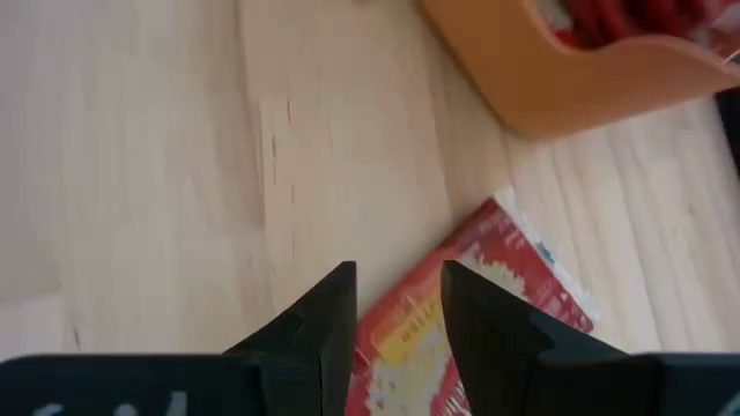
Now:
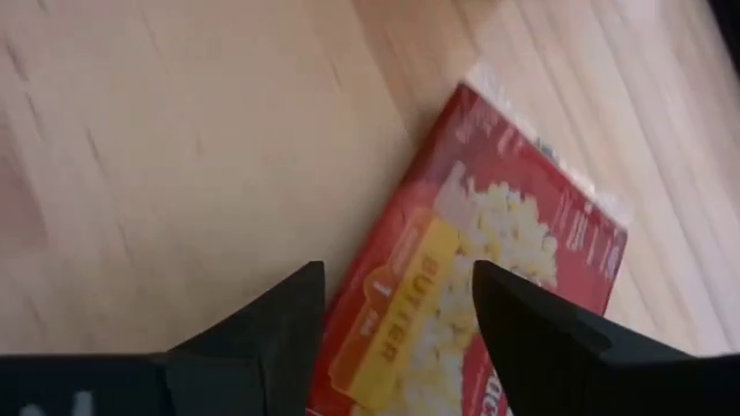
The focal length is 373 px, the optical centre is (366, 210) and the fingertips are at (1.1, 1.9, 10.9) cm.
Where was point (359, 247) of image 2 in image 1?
[400, 280]
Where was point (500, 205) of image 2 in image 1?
[497, 276]
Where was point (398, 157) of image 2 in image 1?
[439, 233]
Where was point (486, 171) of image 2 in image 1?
[493, 253]
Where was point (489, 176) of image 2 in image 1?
[495, 257]
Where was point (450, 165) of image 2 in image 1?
[470, 244]
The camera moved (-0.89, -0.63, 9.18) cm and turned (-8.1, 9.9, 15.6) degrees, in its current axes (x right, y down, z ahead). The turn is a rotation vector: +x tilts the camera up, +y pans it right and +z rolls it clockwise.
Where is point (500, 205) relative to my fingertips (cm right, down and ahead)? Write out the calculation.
Same point in image 1: (497, 276)
Lens distortion: small
With the camera's turn undone = (497, 276) rotated by (8.1, -9.9, -15.6) degrees = (433, 194)
Disparity in x = 433 - 500 = -67 px
Pixels from centre = 433 - 366 = 67 px
Depth = (focal length · move right - pixels from centre · move ahead) / disparity = (373 · (-0.89) - 67 · 9.18) / (-67) = (-331.97 - 615.06) / (-67) = -947.03 / (-67) = 14.1 cm
Right of the camera = (x - centre x) · depth / focal length = (500 - 366) · 14.1 / 373 = 5.1 cm
Down from the camera = (y - centre y) · depth / focal length = (205 - 210) · 14.1 / 373 = -0.2 cm
From the fingertips = (right, down, depth) - fingertips = (5.1, -0.2, 14.1) - (1.1, 1.9, 10.9) = (4.0, -2.1, 3.2) cm
Between the fingers? no
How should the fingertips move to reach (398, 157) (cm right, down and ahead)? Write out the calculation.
Same point in image 1: (439, 233)
Lens distortion: small
With the camera's turn undone = (439, 233) rotated by (8.1, -9.9, -15.6) degrees = (371, 169)
Disparity in x = 371 - 398 = -27 px
Pixels from centre = 371 - 366 = 5 px
Depth = (focal length · move right - pixels from centre · move ahead) / disparity = (373 · (-0.89) - 5 · 9.18) / (-27) = (-331.97 - 45.9) / (-27) = -377.87 / (-27) = 14.0 cm
Right of the camera = (x - centre x) · depth / focal length = (398 - 366) · 14.0 / 373 = 1.2 cm
Down from the camera = (y - centre y) · depth / focal length = (157 - 210) · 14.0 / 373 = -2.0 cm
From the fingertips = (right, down, depth) - fingertips = (1.2, -2.0, 14.0) - (1.1, 1.9, 10.9) = (0.1, -3.9, 3.1) cm
Between the fingers? no
